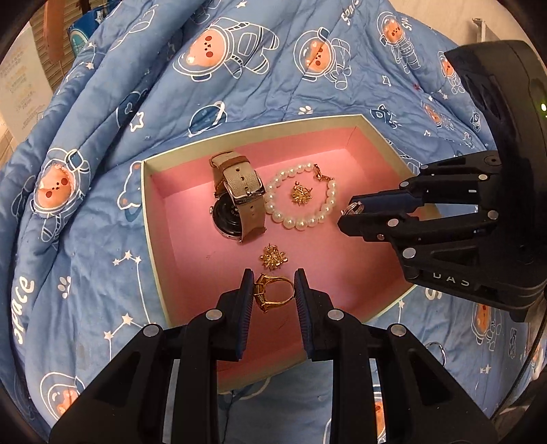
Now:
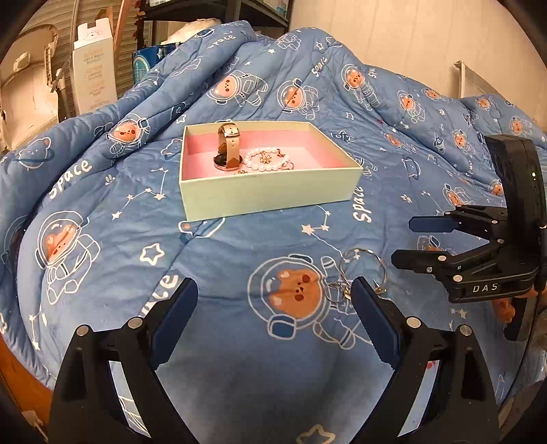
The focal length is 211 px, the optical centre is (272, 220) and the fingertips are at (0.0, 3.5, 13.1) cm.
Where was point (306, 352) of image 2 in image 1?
out of view
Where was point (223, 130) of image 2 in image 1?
[225, 172]
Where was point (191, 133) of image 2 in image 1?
[160, 169]
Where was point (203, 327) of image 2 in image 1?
out of view
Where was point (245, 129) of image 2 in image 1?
[259, 139]
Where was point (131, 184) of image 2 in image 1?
[97, 305]
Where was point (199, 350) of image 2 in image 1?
out of view
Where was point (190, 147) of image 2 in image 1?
[162, 189]
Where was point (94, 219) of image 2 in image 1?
[88, 381]
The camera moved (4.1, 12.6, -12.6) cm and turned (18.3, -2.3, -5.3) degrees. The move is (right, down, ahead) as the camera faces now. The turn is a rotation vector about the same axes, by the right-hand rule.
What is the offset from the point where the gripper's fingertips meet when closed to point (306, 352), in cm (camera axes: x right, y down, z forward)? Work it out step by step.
Same point in image 1: out of view, so can't triangulate
Estimated depth ≈ 12.1 cm
Right of the camera ≈ 2.3 cm
Down from the camera ≈ 9.0 cm
Offset = (right, down, depth) - fingertips = (2.3, 9.0, 12.1) - (0.0, 3.5, 13.1) = (2.3, 5.5, -1.0) cm
If I closed now, would that point be between the fingertips? no
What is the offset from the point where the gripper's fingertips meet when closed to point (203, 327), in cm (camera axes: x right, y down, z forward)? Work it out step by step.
Same point in image 1: out of view, so can't triangulate
Estimated depth ≈ 12.5 cm
Right of the camera ≈ -4.7 cm
Down from the camera ≈ 7.3 cm
Offset = (right, down, depth) - fingertips = (-4.7, 7.3, 12.5) - (0.0, 3.5, 13.1) = (-4.7, 3.8, -0.6) cm
If I closed now, would that point be between the fingertips? no
